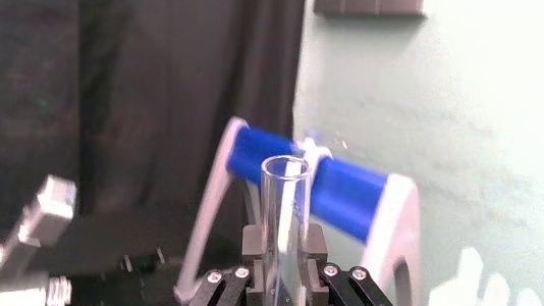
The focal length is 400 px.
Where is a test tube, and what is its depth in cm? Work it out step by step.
Location: (283, 236)
Edges: (263, 237), (306, 237)
Apparent size = 306 - 263 = 43 px
True size: about 1.5 cm
Distance from the camera = focal length * true size / apparent size = 400 * 1.5 / 43 = 14.0 cm
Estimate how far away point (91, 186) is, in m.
0.84
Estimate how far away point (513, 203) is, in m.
0.67
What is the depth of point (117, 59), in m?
0.81
